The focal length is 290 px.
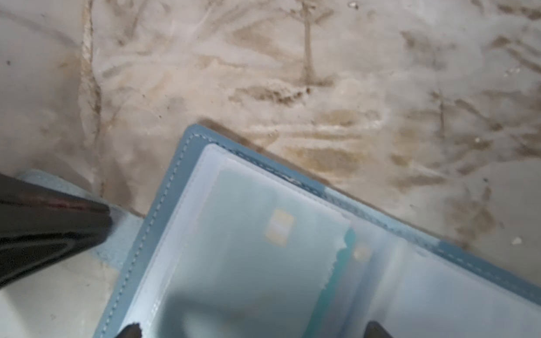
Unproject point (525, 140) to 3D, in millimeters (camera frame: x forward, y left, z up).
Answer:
(114, -93, 10)

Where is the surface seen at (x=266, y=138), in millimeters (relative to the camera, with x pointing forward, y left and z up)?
(118, 2, 11)

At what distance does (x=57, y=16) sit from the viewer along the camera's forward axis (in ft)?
0.419

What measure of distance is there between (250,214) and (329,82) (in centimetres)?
5.8

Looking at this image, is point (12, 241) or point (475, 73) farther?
point (475, 73)

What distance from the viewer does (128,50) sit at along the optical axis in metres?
0.125

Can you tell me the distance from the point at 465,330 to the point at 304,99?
0.095 m

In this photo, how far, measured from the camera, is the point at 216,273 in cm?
10.7

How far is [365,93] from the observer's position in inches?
4.65

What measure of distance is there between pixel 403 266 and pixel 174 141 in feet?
0.318

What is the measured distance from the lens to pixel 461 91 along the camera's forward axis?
11.6 centimetres

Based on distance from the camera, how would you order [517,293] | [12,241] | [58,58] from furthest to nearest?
[58,58], [517,293], [12,241]

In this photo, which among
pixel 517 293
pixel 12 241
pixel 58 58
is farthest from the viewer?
pixel 58 58

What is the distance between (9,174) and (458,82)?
0.189 metres

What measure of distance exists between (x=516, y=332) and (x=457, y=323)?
2.0 centimetres

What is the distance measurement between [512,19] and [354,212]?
9.1cm

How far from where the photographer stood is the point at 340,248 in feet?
0.349

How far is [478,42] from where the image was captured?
0.118 metres

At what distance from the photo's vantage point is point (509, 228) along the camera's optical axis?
0.364 ft

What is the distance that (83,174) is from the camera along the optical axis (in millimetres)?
120

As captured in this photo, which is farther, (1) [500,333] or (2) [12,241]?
(1) [500,333]

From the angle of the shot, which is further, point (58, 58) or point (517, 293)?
point (58, 58)

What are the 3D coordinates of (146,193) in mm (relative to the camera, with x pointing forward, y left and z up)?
(118, 52, -10)
